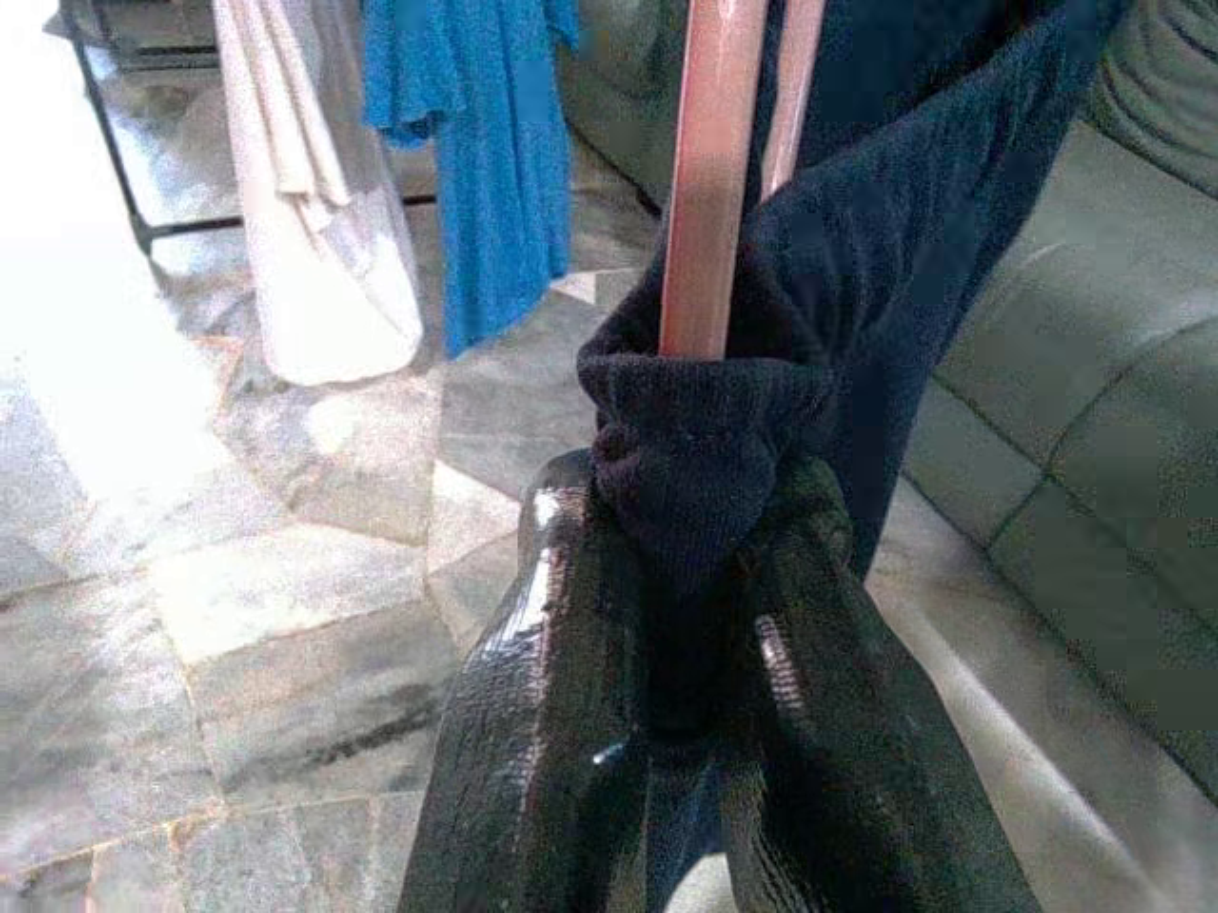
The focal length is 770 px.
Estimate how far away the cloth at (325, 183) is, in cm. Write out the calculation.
Real size: about 18.0 cm
Endpoints: (239, 197), (388, 174)
Size in pixels = sqrt((388 - 239)^2 + (197 - 174)^2) = 151 px
Depth = focal length * real size / size in pixels = 770 * 18.0 / 151 = 91.8 cm
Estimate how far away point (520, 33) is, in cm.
96.5
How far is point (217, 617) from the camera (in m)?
0.864
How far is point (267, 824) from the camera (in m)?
0.732
